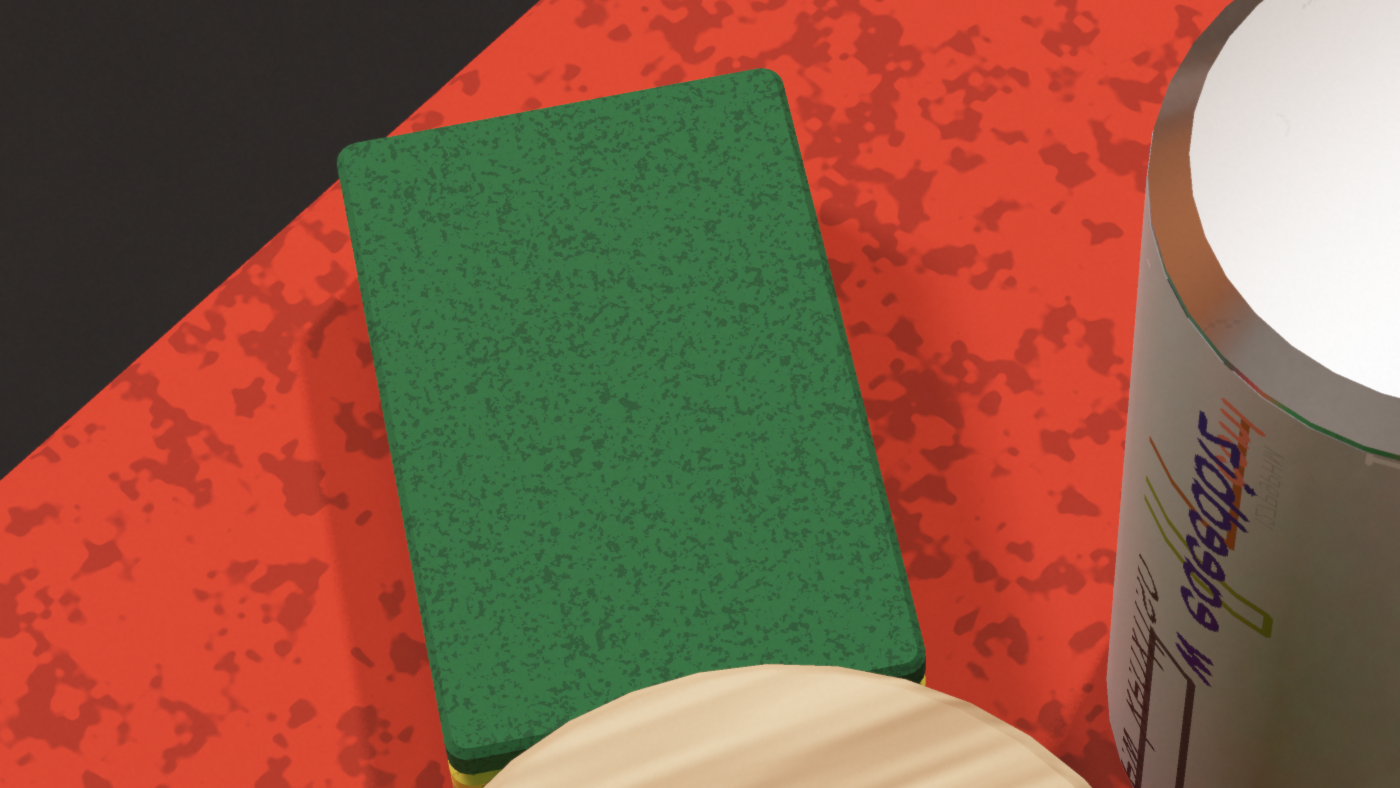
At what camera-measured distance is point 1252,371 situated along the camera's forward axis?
0.443 m

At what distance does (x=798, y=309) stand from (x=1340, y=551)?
0.113m

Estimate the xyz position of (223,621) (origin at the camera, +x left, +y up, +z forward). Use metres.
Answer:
(0.060, -0.029, 0.569)

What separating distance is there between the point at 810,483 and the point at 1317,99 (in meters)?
0.107

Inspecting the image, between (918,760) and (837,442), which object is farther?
(837,442)

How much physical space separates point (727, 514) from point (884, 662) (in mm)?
28

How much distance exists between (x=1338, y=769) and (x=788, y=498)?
3.11 inches

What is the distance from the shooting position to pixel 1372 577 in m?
0.460

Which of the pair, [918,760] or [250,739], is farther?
[250,739]

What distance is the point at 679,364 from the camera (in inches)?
21.70

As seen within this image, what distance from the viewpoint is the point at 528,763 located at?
445 mm

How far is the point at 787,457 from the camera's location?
0.544m

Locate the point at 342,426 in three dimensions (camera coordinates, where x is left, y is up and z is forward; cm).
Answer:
(4.6, -0.4, 58.3)

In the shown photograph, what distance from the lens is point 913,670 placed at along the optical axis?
20.84 inches

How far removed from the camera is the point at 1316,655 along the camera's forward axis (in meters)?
0.479

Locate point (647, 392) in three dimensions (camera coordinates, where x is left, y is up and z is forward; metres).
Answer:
(0.006, 0.000, 0.549)

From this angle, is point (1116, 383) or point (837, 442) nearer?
point (837, 442)

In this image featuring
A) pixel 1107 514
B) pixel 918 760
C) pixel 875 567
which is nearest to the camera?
pixel 918 760

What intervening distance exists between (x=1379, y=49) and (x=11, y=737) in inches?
7.97

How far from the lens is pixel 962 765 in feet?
1.453

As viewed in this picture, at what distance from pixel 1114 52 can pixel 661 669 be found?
0.414ft

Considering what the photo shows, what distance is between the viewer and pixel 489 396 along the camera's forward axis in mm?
550

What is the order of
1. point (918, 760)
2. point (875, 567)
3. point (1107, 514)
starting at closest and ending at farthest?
point (918, 760) < point (875, 567) < point (1107, 514)
